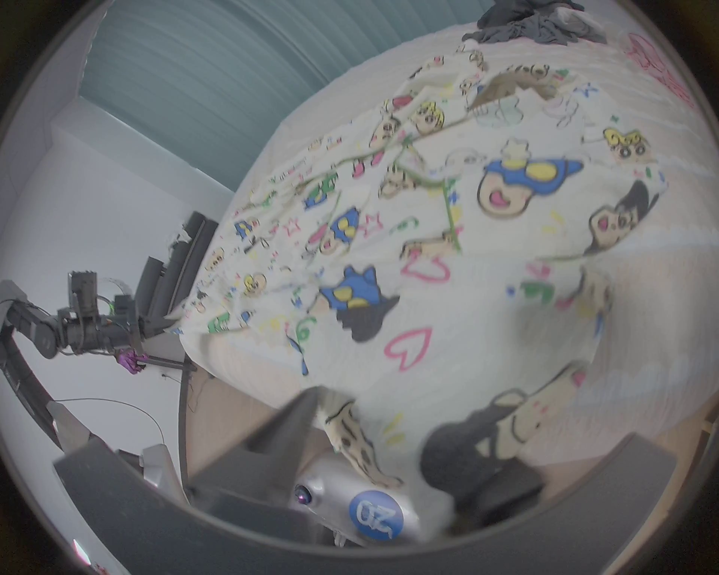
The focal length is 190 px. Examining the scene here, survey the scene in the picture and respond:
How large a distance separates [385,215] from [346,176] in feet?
0.328

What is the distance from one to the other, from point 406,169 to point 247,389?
0.294 metres

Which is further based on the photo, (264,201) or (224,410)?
(224,410)

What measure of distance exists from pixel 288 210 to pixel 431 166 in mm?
198

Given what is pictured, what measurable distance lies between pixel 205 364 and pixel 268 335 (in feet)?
0.910

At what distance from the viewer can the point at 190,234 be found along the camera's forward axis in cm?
157.5

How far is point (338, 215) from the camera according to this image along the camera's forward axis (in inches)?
7.30

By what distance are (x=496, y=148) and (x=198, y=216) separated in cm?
248.8

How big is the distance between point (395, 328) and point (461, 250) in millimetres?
55

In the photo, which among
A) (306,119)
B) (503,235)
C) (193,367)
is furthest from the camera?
(193,367)

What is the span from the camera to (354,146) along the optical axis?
0.735 ft

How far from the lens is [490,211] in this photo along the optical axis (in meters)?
0.093

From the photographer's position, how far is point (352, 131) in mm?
243

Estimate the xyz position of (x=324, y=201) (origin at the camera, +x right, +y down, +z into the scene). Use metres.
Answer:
(-0.041, -0.100, 0.212)

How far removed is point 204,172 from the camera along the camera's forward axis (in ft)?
5.284

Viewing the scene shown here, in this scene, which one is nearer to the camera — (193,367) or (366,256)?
(366,256)

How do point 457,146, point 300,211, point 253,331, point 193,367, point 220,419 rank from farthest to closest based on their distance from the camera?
point 193,367 → point 220,419 → point 300,211 → point 253,331 → point 457,146

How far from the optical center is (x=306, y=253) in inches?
7.45

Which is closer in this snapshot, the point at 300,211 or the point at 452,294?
the point at 452,294

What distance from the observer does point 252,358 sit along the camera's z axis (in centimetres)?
19.5

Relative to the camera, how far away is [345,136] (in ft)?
0.821

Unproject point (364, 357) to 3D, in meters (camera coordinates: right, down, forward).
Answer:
(0.003, 0.036, 0.096)

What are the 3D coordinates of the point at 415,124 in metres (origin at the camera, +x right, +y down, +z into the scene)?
(0.061, -0.178, 0.168)
